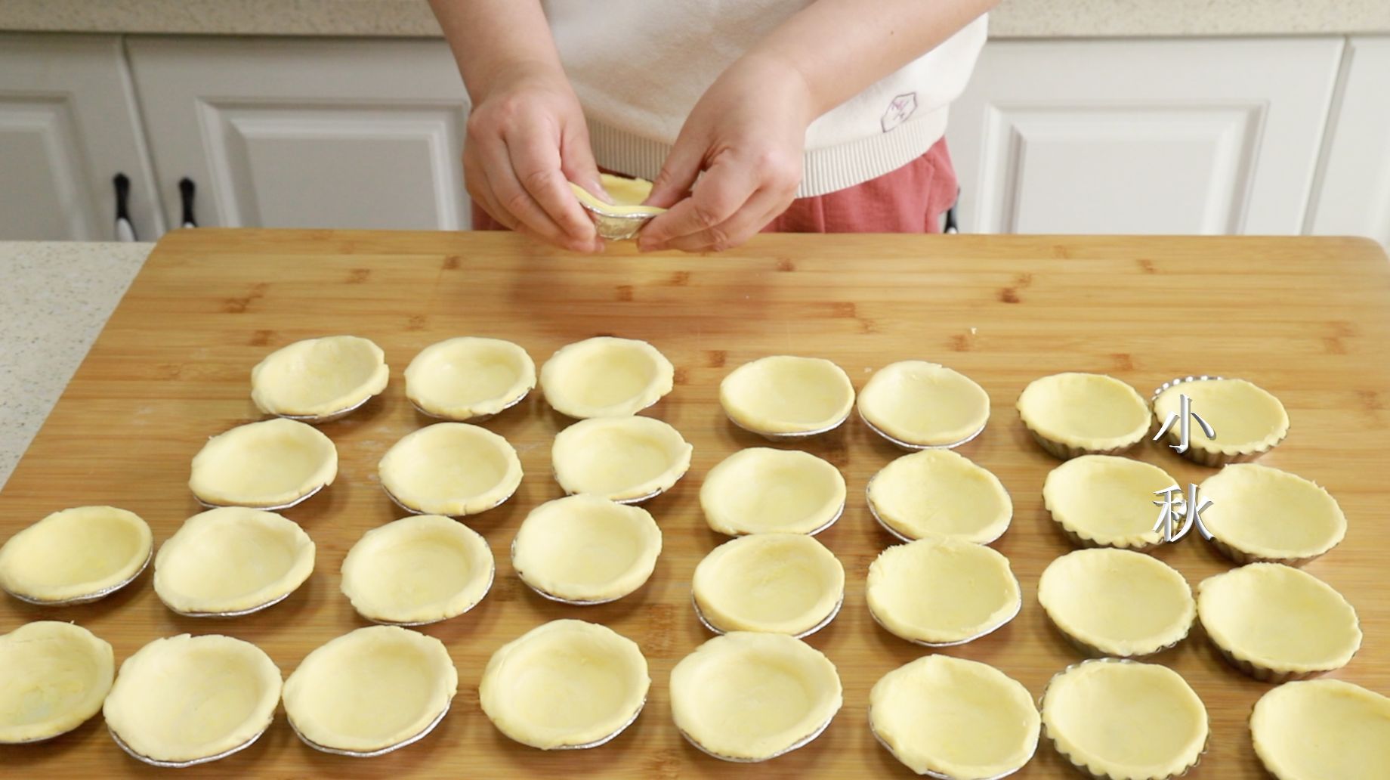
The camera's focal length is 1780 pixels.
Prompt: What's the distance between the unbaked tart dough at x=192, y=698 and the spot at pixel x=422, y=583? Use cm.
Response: Straight line: 11.0 cm.

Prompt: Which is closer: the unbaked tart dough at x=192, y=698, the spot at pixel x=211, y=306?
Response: The unbaked tart dough at x=192, y=698, I think.

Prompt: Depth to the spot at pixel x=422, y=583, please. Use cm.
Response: The depth is 78.6 cm.

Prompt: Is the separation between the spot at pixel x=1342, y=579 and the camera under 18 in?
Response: Nope.

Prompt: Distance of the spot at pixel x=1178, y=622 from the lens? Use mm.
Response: Somewhere near 752 mm.

